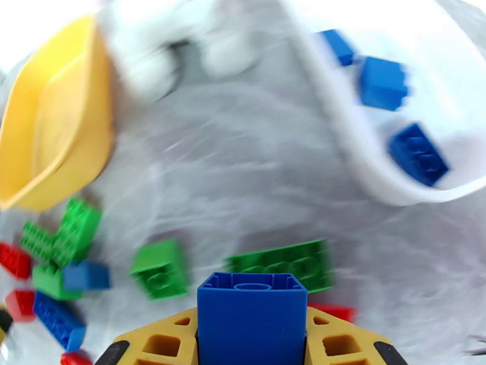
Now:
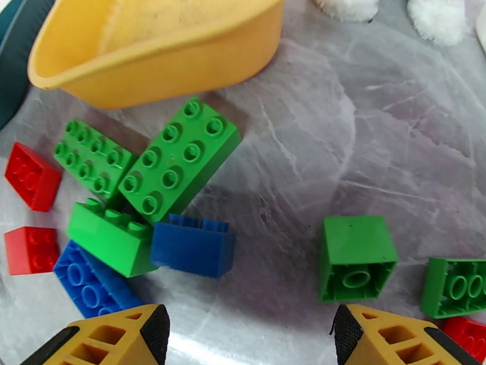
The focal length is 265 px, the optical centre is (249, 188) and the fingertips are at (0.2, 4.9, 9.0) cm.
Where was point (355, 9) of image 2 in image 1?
[155, 89]
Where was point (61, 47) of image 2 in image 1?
[10, 177]
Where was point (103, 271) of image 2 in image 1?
[55, 304]
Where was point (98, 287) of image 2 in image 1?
[54, 314]
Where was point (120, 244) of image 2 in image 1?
[52, 284]
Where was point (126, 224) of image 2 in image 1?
[54, 273]
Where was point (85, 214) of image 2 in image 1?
[37, 272]
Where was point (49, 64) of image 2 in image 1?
[7, 189]
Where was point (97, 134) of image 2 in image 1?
[38, 228]
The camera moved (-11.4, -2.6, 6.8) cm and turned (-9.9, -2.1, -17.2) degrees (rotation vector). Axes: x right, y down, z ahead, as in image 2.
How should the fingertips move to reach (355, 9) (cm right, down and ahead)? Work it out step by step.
In image 1: (155, 89)
Lens distortion: too large to triangulate
Estimated depth ≈ 13.1 cm
Right of the camera ≈ 7.1 cm
Down from the camera ≈ -11.8 cm
From the fingertips = (right, down, depth) − fingertips = (7.1, -11.8, 13.1) − (0.2, 4.9, 9.0) = (6.9, -16.7, 4.1) cm
Between the fingers? no
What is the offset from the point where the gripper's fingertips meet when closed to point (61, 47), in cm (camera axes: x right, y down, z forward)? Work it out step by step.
In image 1: (10, 177)
Lens distortion: too large to triangulate
Estimated depth ≈ 12.2 cm
Right of the camera ≈ -12.9 cm
Down from the camera ≈ -9.7 cm
From the fingertips = (right, down, depth) − fingertips = (-12.9, -9.7, 12.2) − (0.2, 4.9, 9.0) = (-13.1, -14.6, 3.2) cm
Between the fingers? no
